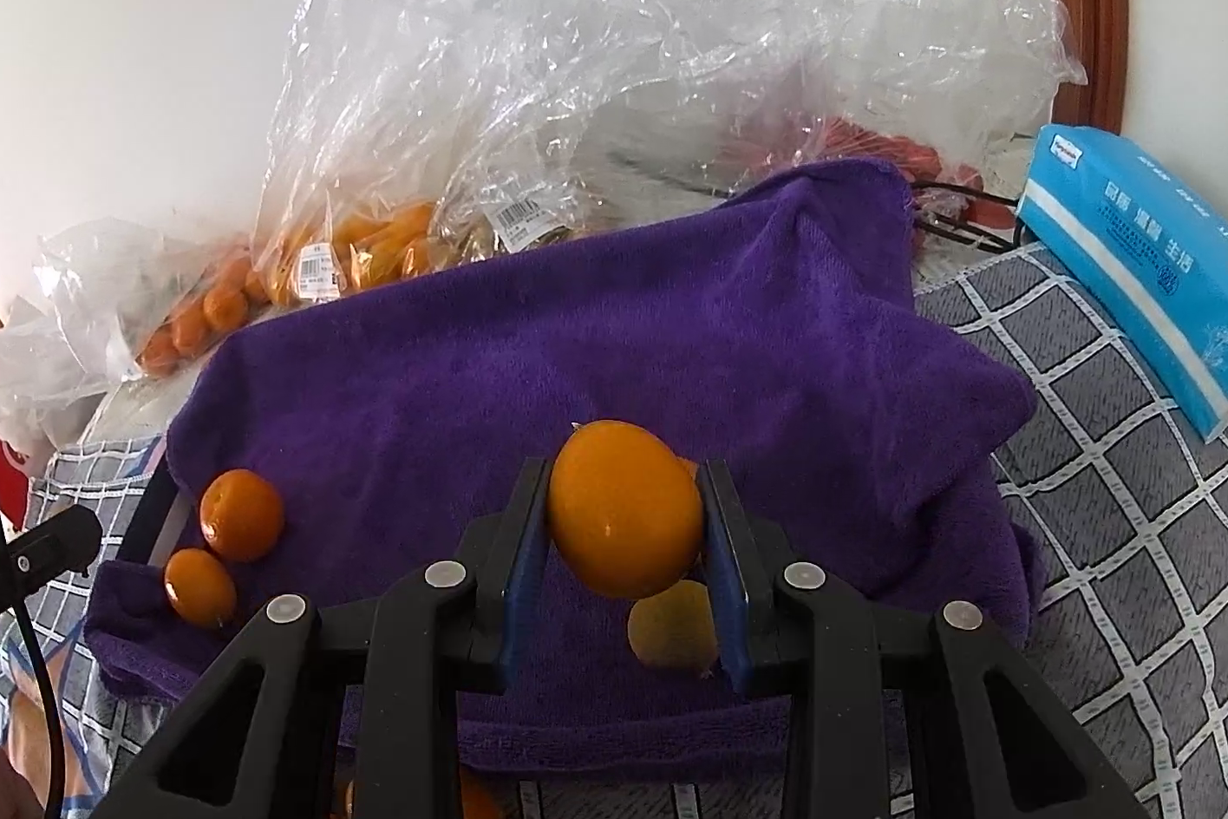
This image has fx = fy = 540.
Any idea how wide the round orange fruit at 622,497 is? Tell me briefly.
roughly 3.1 cm
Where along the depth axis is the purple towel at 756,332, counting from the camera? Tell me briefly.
It's 21.4 cm away.
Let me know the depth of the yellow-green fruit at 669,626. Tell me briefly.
About 11.6 cm.
